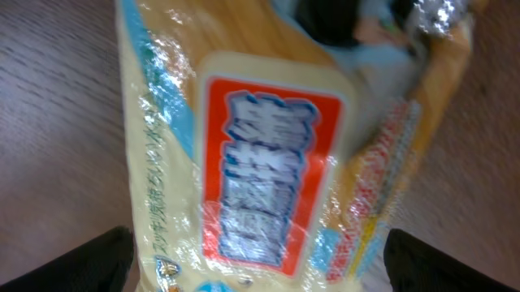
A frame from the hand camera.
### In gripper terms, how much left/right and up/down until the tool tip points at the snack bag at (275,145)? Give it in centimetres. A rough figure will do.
1cm right and 3cm up

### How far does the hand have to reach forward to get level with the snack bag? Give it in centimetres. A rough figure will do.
around 1cm

